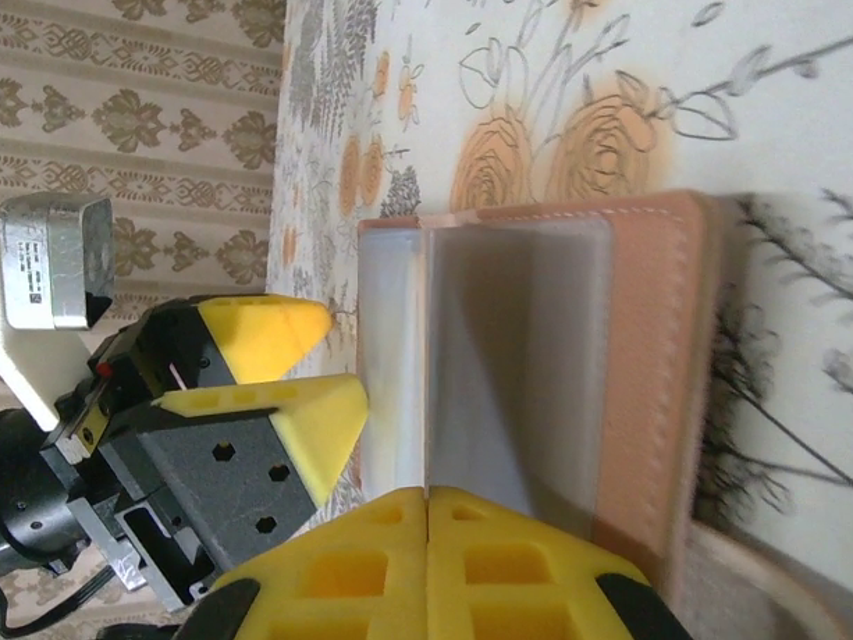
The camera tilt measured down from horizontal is 22 deg.
